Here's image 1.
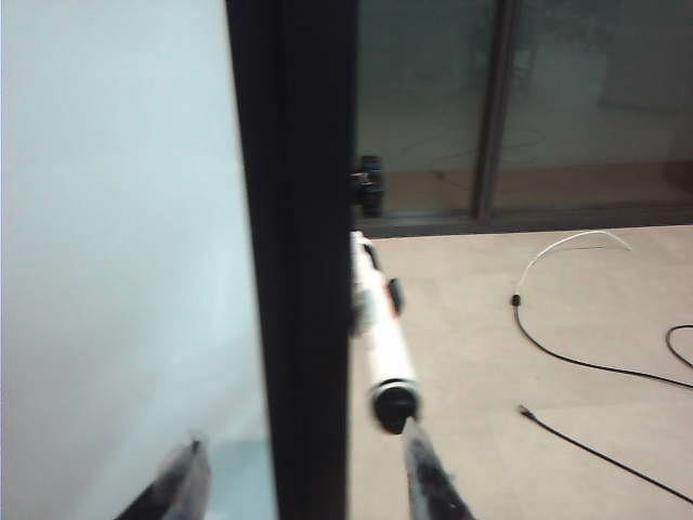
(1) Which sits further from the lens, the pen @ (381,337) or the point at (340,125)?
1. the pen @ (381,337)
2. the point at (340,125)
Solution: 1.
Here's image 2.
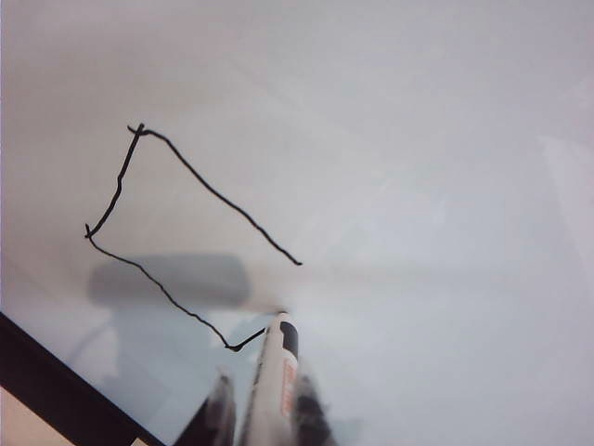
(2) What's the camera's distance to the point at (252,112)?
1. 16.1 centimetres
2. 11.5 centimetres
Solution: 1.
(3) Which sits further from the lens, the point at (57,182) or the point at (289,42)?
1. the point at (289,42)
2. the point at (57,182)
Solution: 2.
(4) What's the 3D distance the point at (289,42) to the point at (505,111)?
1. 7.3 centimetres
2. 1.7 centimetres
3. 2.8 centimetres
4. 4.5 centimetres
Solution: 1.
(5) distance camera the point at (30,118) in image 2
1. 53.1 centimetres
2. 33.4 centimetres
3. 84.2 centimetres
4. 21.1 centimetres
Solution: 4.
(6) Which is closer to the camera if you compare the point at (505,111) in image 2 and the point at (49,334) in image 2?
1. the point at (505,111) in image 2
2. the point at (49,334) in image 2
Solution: 1.
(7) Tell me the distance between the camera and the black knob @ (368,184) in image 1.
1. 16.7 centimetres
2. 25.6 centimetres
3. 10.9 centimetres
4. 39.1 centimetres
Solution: 1.
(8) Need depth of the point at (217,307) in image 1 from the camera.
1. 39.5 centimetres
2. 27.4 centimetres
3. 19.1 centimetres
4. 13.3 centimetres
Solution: 3.
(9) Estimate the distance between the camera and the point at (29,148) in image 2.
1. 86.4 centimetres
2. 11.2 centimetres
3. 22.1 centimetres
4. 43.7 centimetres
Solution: 3.
